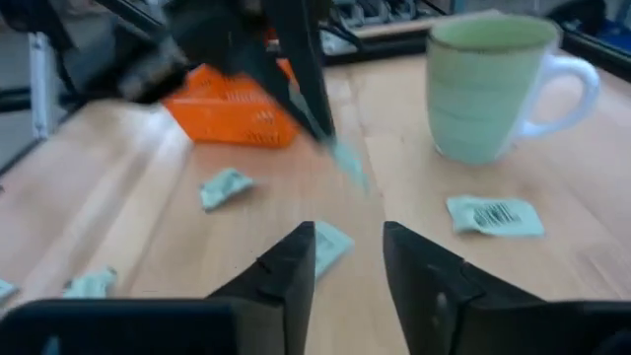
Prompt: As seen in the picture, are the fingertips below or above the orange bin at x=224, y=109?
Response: below

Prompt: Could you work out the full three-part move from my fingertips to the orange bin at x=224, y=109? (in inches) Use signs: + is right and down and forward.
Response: -4.1, -0.3, +9.0

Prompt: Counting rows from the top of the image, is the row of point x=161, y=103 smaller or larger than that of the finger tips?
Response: smaller

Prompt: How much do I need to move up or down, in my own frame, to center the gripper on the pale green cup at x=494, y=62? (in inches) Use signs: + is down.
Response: -2.1

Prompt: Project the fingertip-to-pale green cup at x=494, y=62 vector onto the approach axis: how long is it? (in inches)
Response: 5.0

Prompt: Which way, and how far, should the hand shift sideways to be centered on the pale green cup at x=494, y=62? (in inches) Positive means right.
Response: +4.2

